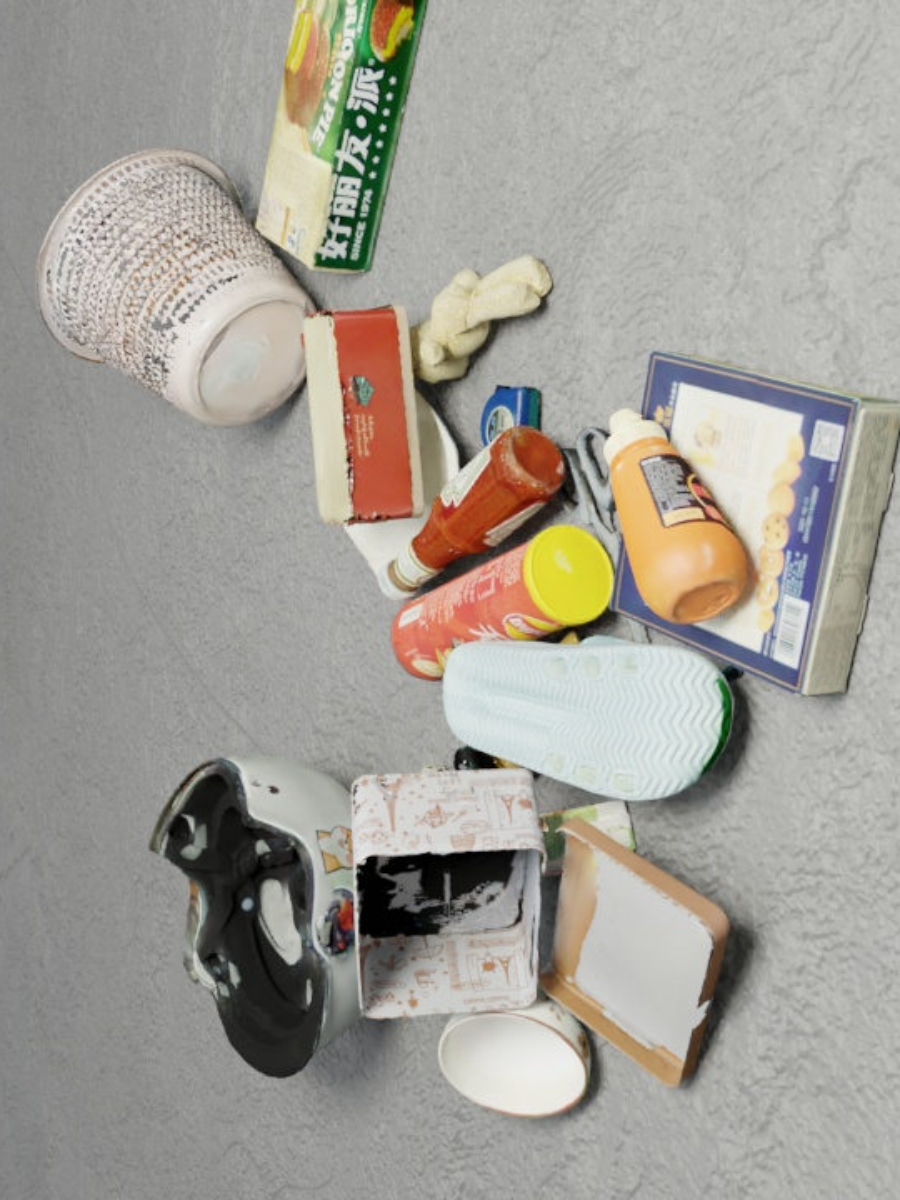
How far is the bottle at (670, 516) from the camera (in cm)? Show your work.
Endpoints: (610, 418), (734, 606)
Physical size ≈ 13.9 cm
Size in the image = √((734 - 610)² + (606 - 418)²) = 225 px
Focal length ≈ 1530 px
Distance = focal length × physical size / size in the image = 1530 × 13.9 / 225 = 94.5 cm
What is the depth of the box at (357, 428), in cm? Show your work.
Endpoints: (357, 310), (377, 522)
Physical size ≈ 16.8 cm
Size in the image = √((377 - 357)² + (522 - 310)²) = 213 px
Distance = focal length × physical size / size in the image = 1530 × 16.8 / 213 = 120.7 cm
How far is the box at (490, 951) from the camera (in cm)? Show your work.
Endpoints: (361, 925), (730, 925)
Physical size ≈ 25.3 cm
Size in the image = 730 - 361 = 369 px
Distance = focal length × physical size / size in the image = 1530 × 25.3 / 369 = 104.9 cm
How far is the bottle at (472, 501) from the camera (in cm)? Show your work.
Endpoints: (388, 590), (556, 443)
Physical size ≈ 17.0 cm
Size in the image = √((556 - 388)² + (590 - 443)²) = 223 px
Distance = focal length × physical size / size in the image = 1530 × 17.0 / 223 = 116.6 cm
